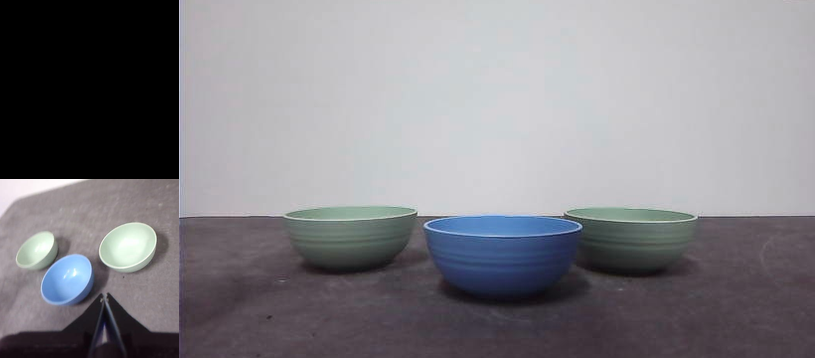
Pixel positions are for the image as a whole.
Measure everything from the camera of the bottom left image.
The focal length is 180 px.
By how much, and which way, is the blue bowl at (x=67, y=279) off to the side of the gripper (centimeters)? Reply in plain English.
Relative to the jaws, the side-to-side position of the blue bowl at (x=67, y=279) is 9.9 centimetres to the left.
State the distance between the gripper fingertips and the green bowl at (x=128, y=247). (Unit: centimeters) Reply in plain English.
Right now, the green bowl at (x=128, y=247) is 33.6 centimetres from the gripper tips.
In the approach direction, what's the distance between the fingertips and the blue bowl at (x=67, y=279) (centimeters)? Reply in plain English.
Only counting the approach direction, the blue bowl at (x=67, y=279) is forward of the fingertip plane by 31.0 centimetres.
